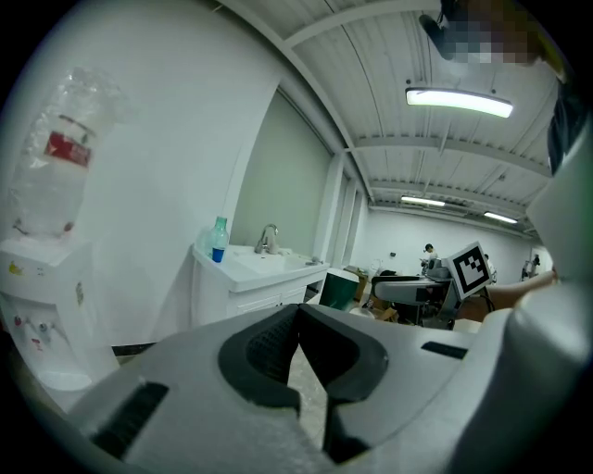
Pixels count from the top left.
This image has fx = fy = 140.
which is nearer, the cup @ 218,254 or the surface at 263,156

the cup @ 218,254

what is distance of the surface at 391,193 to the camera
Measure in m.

3.800 m

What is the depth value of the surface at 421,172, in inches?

92.9 in

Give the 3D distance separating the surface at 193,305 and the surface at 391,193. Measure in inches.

200.8 in

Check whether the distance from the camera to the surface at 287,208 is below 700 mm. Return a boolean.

false

